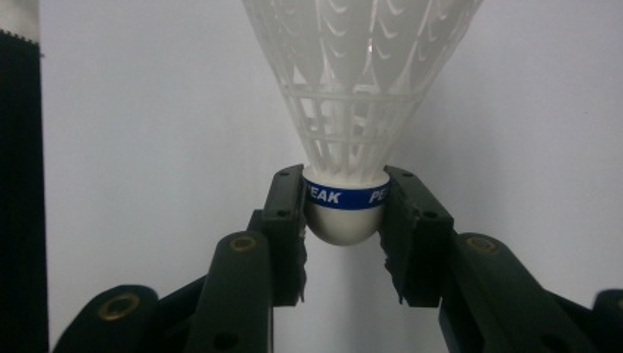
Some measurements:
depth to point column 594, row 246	18.8 cm
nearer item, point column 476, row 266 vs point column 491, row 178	point column 476, row 266
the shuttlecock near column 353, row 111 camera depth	6.7 cm
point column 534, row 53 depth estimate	19.2 cm
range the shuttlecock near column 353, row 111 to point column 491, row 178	15.7 cm
